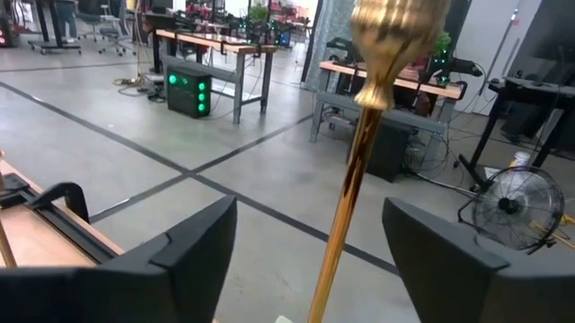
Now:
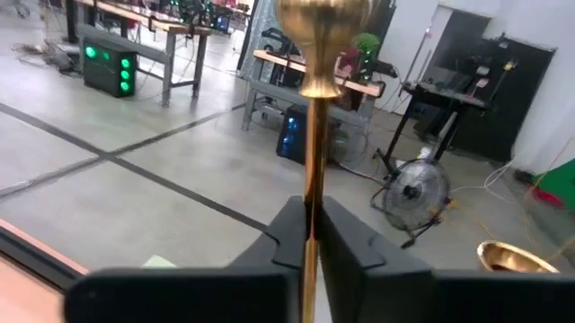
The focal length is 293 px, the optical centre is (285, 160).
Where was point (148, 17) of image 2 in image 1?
[220, 42]
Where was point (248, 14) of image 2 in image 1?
[309, 26]
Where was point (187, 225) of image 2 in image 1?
[263, 240]
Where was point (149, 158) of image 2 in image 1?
[225, 174]
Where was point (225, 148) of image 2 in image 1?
[295, 161]
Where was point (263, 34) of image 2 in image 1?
[328, 45]
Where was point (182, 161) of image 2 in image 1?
[255, 175]
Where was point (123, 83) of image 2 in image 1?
[200, 105]
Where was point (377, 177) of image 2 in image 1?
[463, 187]
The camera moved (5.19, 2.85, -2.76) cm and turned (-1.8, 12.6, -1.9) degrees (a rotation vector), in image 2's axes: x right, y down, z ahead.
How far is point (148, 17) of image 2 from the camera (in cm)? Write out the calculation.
Match in image 1: (220, 42)
Lens distortion: small
With the camera's turn undone = (220, 42) rotated by (1.8, -12.6, 1.9) degrees = (151, 18)
Shift in x = 151 - 148 = 3 px, too small to triangulate
Depth by eye ≈ 288.0 cm
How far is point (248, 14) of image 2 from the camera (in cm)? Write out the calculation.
Match in image 1: (309, 26)
Lens distortion: small
With the camera's turn undone = (309, 26) rotated by (1.8, -12.6, 1.9) degrees = (249, 14)
Shift in x = 249 - 248 = 1 px, too small to triangulate
Depth by eye ≈ 519.6 cm
